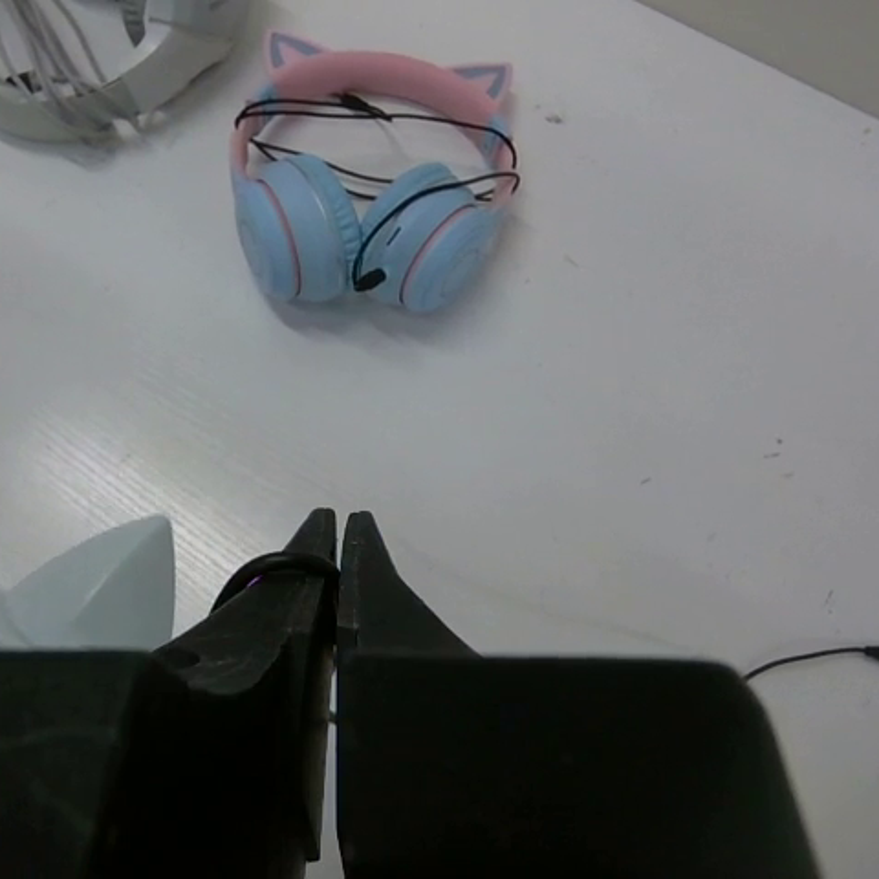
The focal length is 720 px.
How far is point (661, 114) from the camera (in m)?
0.51
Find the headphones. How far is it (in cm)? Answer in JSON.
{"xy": [420, 246], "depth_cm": 38.1}
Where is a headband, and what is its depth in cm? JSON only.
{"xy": [306, 72], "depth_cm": 47.4}
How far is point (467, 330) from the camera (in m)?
0.44
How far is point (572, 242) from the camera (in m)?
0.47
